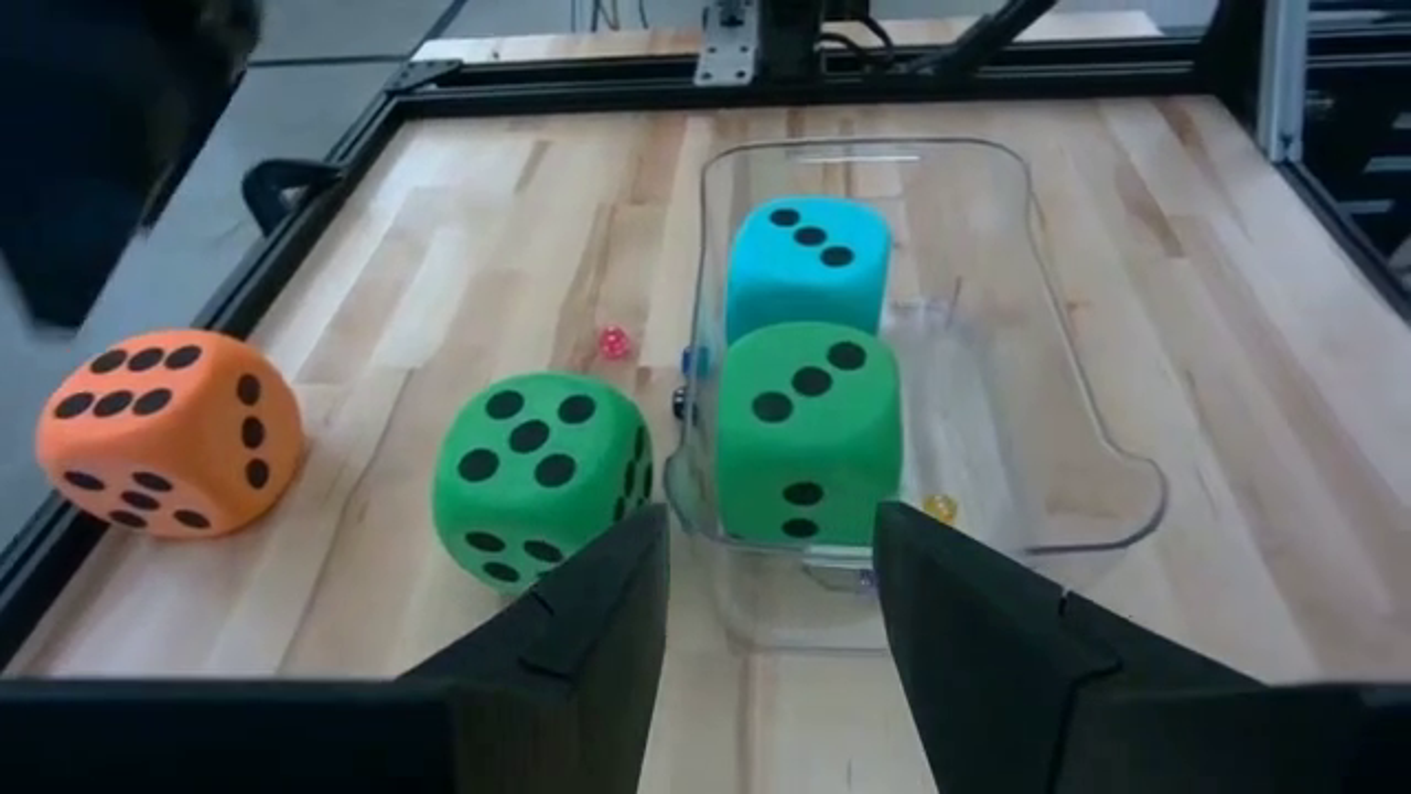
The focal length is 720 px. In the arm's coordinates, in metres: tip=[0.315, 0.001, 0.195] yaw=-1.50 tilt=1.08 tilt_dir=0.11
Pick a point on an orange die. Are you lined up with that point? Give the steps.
Orange die: at (168, 433)
Where the gripper would land if it went straight down: below the picture
Error right in the picture ≈ -0.268 m
Error up in the picture ≈ 0.144 m
Picture right, in the arm's axes = (cos(yaw), sin(yaw)) = (cos(-1.50), sin(-1.50)) = (0.071, -0.997)
Picture up, in the arm's axes = (-sin(yaw), cos(yaw)) = (0.997, 0.071)
Move = error right × picture right + error up × picture up = -0.268 × (0.071, -0.997) + 0.144 × (0.997, 0.071) = (0.125, 0.277) m
Target = tip + move = (0.315, 0.001) + (0.125, 0.277) = (0.440, 0.278) m
Distance to move = √(0.125² + 0.277²) = 0.304 m
Lined up (within 0.02 m)? 0.304 ≥ 0.02, so no
